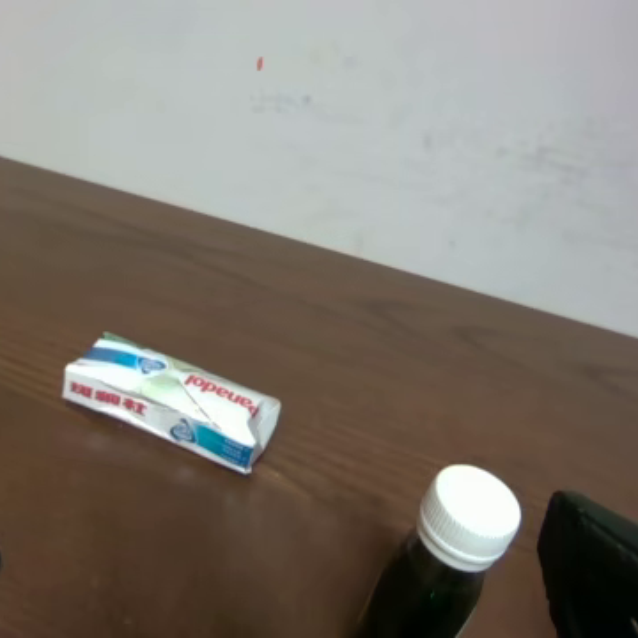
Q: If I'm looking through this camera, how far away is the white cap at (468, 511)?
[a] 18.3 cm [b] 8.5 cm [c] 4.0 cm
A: a
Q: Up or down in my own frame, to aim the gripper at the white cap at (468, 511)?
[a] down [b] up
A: a
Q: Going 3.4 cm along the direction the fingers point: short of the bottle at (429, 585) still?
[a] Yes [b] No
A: a
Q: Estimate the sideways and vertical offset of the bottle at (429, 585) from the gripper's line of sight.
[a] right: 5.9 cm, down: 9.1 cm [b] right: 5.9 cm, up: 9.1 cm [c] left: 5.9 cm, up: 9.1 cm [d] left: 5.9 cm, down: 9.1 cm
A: a
